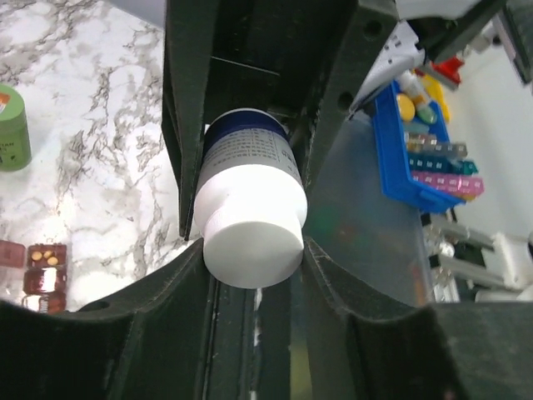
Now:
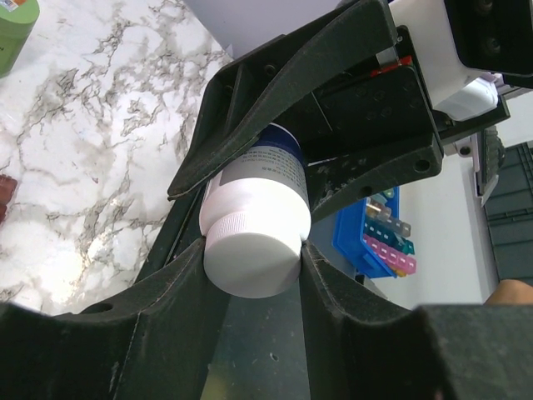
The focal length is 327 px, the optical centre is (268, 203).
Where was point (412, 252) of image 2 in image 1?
[475, 171]
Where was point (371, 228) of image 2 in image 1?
[419, 163]
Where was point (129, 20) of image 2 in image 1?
[110, 66]
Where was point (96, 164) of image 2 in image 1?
[126, 205]
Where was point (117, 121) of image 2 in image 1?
[130, 160]
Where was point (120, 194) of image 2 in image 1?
[156, 223]
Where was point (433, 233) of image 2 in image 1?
[510, 138]
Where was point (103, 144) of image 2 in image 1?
[126, 185]
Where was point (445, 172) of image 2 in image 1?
[503, 66]
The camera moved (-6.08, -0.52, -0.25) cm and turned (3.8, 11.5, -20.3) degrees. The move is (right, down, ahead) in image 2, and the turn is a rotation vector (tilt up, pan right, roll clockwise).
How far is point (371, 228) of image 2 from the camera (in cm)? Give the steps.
Same point in image 1: (419, 163)
Lens distortion: small
Corrected for the turn = (419, 163) rotated by (-3.8, -11.5, 20.3) degrees = (347, 226)
Shift in x = 347 - 371 = -24 px
Pixels from centre = 347 - 268 = 79 px
Depth = (focal length * move right - pixels from centre * move ahead) / shift = (327 * (-6.08) - 79 * (-0.25)) / (-24) = (-1988.16 - (-19.75)) / (-24) = -1968.41 / (-24) = 82.0 cm
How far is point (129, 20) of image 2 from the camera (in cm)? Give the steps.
Same point in image 1: (110, 66)
Lens distortion: small
Corrected for the turn = (110, 66) rotated by (-3.8, -11.5, 20.3) degrees = (89, 16)
Shift in x = 89 - 129 = -40 px
Pixels from centre = 89 - 268 = -179 px
Depth = (focal length * move right - pixels from centre * move ahead) / shift = (327 * (-6.08) - (-179) * (-0.25)) / (-40) = (-1988.16 - 44.75) / (-40) = -2032.91 / (-40) = 50.8 cm
